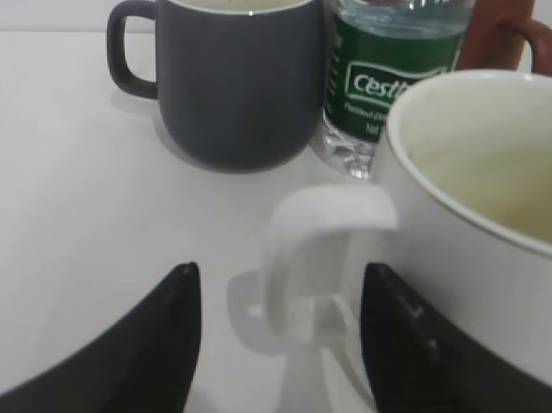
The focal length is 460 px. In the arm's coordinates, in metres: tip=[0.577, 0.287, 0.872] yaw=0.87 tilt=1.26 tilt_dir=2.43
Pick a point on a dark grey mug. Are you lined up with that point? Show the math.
Dark grey mug: pixel (237, 89)
Going straight down, the gripper lands at: (272, 389)
Error right in the image ≈ -0.018 m
Error up in the image ≈ 0.111 m
Image right, in the arm's axes = (cos(yaw), sin(yaw)) = (cos(0.87), sin(0.87)) = (0.645, 0.764)
Image up, in the arm's axes = (-sin(yaw), cos(yaw)) = (-0.764, 0.645)
Move = error right · image right + error up · image up = -0.018 · (0.645, 0.764) + 0.111 · (-0.764, 0.645) = (-0.096, 0.058) m
Target = tip + move = (0.577, 0.287) + (-0.096, 0.058) = (0.481, 0.345) m
Distance to move = √((-0.096)² + 0.058²) = 0.112 m
Lined up (within 0.02 m)? 0.112 ≥ 0.02, so no
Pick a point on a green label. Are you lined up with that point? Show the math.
Green label: pixel (375, 68)
Going straight down, the gripper lands at: (272, 389)
Error right in the image ≈ 0.043 m
Error up in the image ≈ 0.112 m
Image right, in the arm's axes = (cos(yaw), sin(yaw)) = (cos(0.87), sin(0.87)) = (0.645, 0.764)
Image up, in the arm's axes = (-sin(yaw), cos(yaw)) = (-0.764, 0.645)
Move = error right · image right + error up · image up = 0.043 · (0.645, 0.764) + 0.112 · (-0.764, 0.645) = (-0.058, 0.105) m
Target = tip + move = (0.577, 0.287) + (-0.058, 0.105) = (0.519, 0.392) m
Distance to move = √((-0.058)² + 0.105²) = 0.120 m
Lined up (within 0.02 m)? 0.120 ≥ 0.02, so no
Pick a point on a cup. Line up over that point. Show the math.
Cup: pixel (501, 23)
Going straight down, the gripper lands at: (272, 389)
Error right in the image ≈ 0.118 m
Error up in the image ≈ 0.166 m
Image right, in the arm's axes = (cos(yaw), sin(yaw)) = (cos(0.87), sin(0.87)) = (0.645, 0.764)
Image up, in the arm's axes = (-sin(yaw), cos(yaw)) = (-0.764, 0.645)
Move = error right · image right + error up · image up = 0.118 · (0.645, 0.764) + 0.166 · (-0.764, 0.645) = (-0.051, 0.197) m
Target = tip + move = (0.577, 0.287) + (-0.051, 0.197) = (0.526, 0.484) m
Distance to move = √((-0.051)² + 0.197²) = 0.203 m
Already lined up (within 0.02 m)? 0.203 ≥ 0.02, so no
